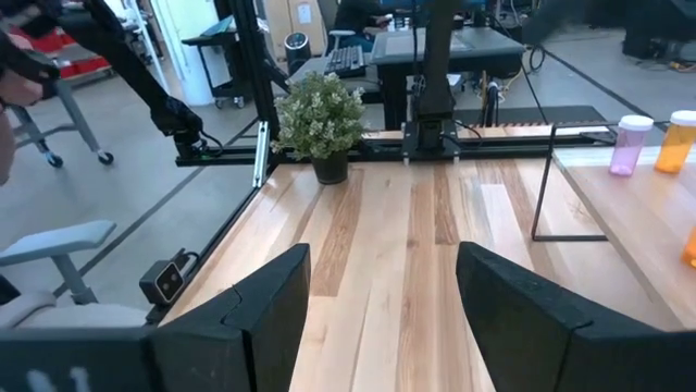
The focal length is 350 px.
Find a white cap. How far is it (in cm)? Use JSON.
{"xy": [634, 123], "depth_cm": 35.9}
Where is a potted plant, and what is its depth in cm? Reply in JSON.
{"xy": [320, 110], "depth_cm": 62.5}
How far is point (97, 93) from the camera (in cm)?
533.7
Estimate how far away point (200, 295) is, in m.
0.51
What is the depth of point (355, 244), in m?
0.57
